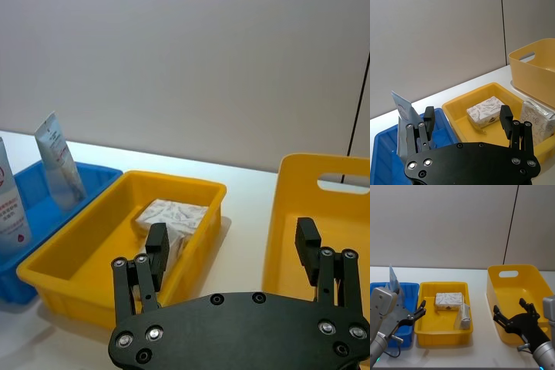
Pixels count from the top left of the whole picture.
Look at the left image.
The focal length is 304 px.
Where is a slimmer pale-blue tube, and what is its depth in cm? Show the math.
Location: (59, 162)
Endpoints: (45, 168), (72, 158)
Span in pixels = sqrt((72 - 45)^2 + (168 - 158)^2) = 29 px
Real span: about 4.3 cm
Depth = focal length * real span / span in pixels = 304 * 4.3 / 29 = 45.1 cm
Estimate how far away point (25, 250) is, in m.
0.353
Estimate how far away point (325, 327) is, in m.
0.106
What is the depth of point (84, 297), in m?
0.295
